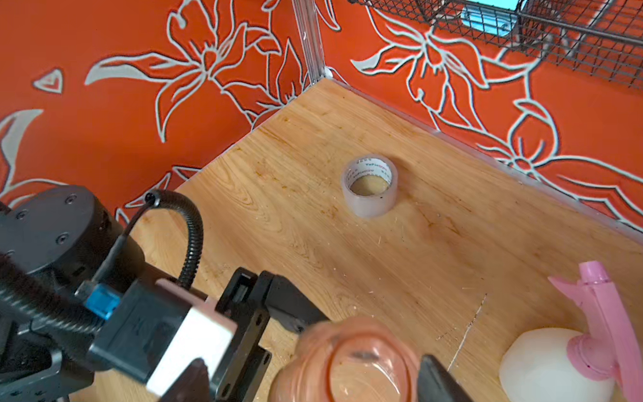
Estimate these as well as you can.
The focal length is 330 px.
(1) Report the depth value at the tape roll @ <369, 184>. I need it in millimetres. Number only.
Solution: 580
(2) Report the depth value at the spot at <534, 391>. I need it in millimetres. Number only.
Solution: 326
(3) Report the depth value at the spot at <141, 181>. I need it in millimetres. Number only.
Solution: 668
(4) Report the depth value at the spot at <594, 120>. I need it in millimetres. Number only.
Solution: 433
